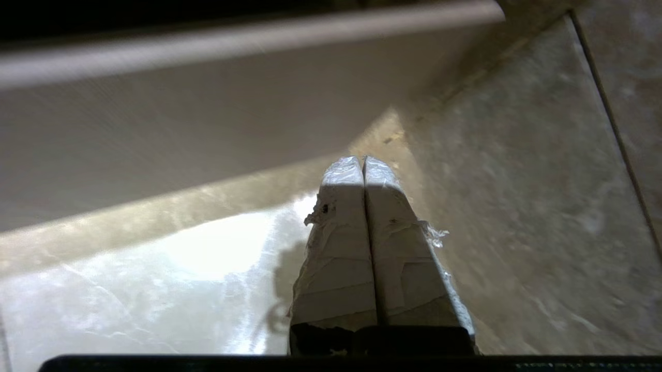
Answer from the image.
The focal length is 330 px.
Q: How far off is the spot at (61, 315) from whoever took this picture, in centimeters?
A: 45.9 cm
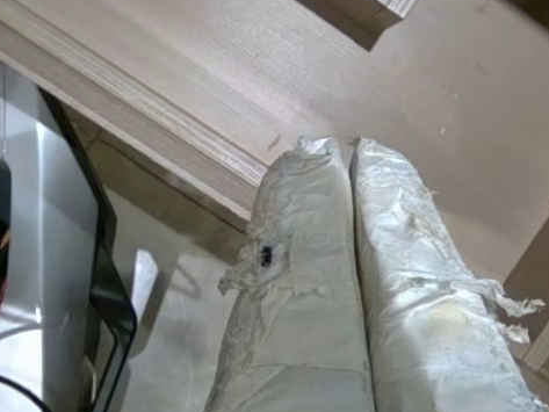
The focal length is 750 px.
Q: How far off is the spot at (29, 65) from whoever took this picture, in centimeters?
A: 51.9 cm
